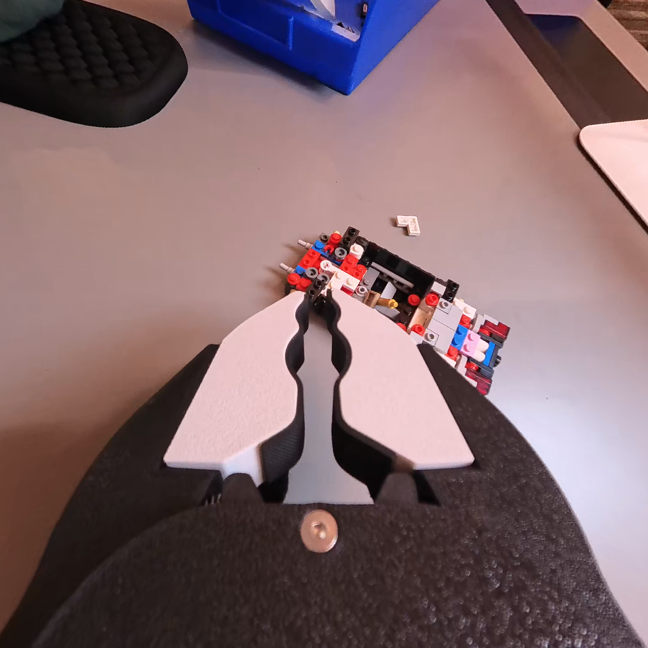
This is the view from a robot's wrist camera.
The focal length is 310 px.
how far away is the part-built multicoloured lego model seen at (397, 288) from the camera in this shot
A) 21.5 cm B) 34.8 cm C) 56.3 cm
A)
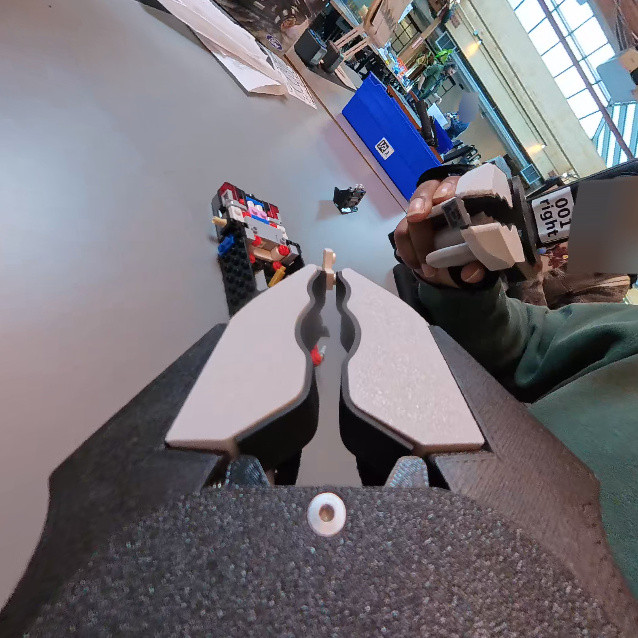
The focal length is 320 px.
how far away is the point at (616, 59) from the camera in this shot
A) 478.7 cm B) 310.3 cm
B)
